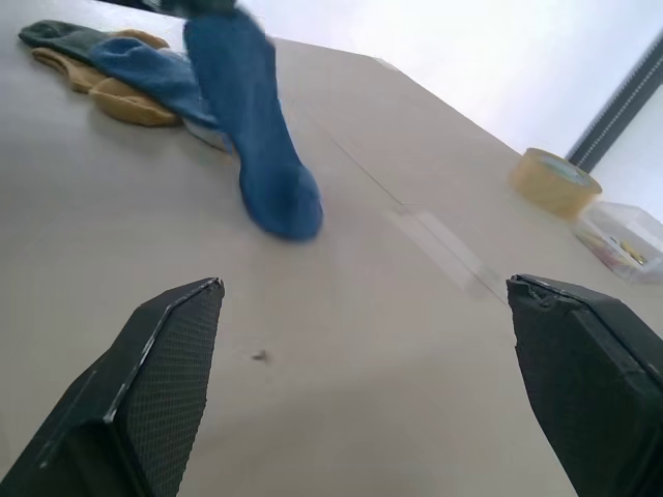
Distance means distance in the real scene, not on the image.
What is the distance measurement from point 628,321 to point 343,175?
1.170 feet

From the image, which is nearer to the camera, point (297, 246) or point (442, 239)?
point (297, 246)

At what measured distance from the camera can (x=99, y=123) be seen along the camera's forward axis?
1.082ft

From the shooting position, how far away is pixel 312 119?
50.2 centimetres

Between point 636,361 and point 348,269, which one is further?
point 348,269

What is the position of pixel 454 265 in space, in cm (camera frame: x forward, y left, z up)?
(35.3, -11.2, -1.6)

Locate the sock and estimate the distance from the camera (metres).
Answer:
[260, 155], 0.296 metres

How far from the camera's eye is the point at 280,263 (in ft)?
0.900

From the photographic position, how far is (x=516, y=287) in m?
0.097

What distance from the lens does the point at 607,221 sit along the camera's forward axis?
521 mm

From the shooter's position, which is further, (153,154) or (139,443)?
(153,154)

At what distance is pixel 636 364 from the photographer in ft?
0.199

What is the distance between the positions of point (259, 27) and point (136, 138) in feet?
0.439

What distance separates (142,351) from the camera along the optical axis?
6.4 centimetres

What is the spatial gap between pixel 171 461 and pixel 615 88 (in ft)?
3.225

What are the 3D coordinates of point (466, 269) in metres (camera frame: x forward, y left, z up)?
(0.354, -0.123, -0.019)

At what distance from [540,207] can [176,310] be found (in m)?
0.569

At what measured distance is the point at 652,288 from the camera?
46.1 cm
